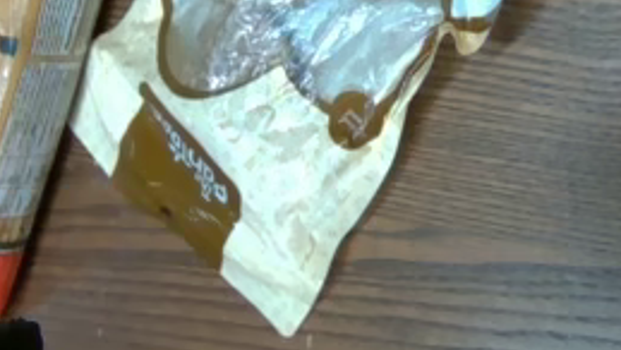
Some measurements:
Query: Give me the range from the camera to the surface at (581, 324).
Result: 28.6 centimetres.
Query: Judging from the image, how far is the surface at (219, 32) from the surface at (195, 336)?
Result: 14.7 centimetres.
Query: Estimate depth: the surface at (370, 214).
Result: 32.0 centimetres.
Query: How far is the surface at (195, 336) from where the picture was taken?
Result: 37.7 centimetres.
